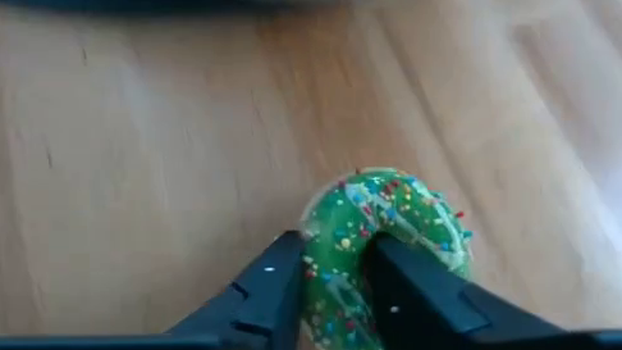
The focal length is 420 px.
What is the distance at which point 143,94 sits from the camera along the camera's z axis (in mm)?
128

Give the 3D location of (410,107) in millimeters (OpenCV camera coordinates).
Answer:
(34, -23, 142)

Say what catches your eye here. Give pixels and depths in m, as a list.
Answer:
- small green sprinkled donut (335, 248): 0.095 m

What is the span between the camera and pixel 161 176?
12.0cm

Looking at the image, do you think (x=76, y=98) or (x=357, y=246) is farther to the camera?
(x=76, y=98)

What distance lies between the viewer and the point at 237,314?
0.063 m

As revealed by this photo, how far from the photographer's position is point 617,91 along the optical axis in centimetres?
16.1

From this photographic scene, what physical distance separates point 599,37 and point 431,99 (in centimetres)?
8.4

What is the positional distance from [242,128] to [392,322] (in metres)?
0.073

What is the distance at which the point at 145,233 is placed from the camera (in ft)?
0.373

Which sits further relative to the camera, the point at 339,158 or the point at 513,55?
the point at 513,55

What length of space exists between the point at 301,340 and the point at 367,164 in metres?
0.056

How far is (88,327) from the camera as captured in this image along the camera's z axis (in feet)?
0.340

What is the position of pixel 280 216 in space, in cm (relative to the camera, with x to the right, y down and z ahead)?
(-0.9, 1.2, 12.2)

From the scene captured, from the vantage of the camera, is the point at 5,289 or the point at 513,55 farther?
the point at 513,55

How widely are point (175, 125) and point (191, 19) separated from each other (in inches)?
1.56

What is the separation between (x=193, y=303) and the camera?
0.110 metres

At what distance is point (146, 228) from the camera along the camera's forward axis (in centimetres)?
11.4
